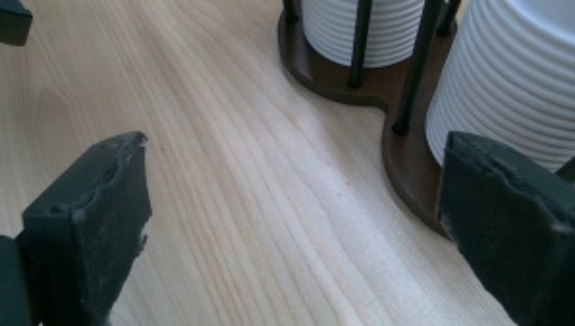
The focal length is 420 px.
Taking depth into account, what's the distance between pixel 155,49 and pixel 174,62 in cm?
2.1 cm.
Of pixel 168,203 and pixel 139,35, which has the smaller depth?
Pixel 168,203.
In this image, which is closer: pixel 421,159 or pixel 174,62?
Pixel 421,159.
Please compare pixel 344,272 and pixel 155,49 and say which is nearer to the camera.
Pixel 344,272.
